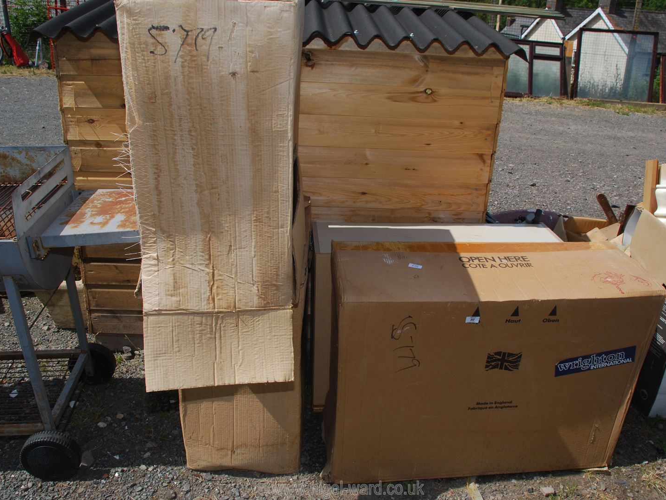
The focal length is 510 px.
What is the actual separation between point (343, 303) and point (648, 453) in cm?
198

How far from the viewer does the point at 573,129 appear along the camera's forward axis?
33.9ft

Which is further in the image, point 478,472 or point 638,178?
point 638,178

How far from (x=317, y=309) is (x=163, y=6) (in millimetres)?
1659

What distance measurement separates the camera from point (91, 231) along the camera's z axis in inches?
87.6

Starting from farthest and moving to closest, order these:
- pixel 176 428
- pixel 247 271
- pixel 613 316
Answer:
pixel 176 428 > pixel 613 316 > pixel 247 271

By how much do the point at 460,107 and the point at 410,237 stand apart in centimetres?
87

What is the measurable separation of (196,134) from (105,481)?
188cm

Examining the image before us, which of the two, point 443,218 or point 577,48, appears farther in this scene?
point 577,48

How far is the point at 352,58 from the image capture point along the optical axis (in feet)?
9.50

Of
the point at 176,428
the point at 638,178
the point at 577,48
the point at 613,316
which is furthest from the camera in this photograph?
the point at 577,48

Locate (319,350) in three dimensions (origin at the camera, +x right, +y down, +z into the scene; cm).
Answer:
(-7, 55, 280)

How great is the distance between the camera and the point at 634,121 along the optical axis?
11.5m

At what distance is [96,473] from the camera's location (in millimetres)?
2564

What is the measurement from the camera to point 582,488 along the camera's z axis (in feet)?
8.07

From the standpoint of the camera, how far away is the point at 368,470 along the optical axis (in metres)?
2.42

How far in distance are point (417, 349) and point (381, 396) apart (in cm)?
28

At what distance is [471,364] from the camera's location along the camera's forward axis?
7.32 ft

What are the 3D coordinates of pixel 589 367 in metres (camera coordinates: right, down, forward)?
(1.18, 0.54, 2.30)

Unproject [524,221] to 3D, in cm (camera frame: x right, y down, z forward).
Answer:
(137, -21, 361)

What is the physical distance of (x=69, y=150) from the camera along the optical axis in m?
2.72

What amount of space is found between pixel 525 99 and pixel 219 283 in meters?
13.2
